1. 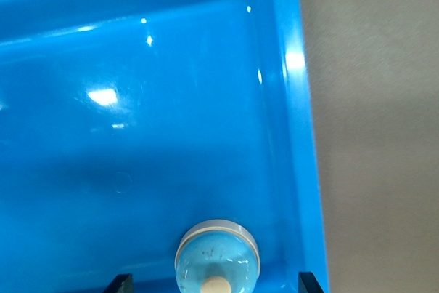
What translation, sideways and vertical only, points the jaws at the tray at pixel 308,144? right by 57 mm, then up by 77 mm
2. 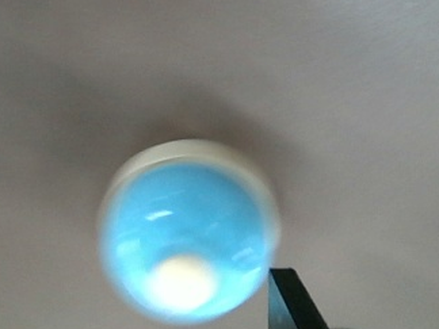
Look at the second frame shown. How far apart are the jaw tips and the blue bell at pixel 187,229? 28 mm
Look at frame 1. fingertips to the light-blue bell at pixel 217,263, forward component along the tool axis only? 20 mm
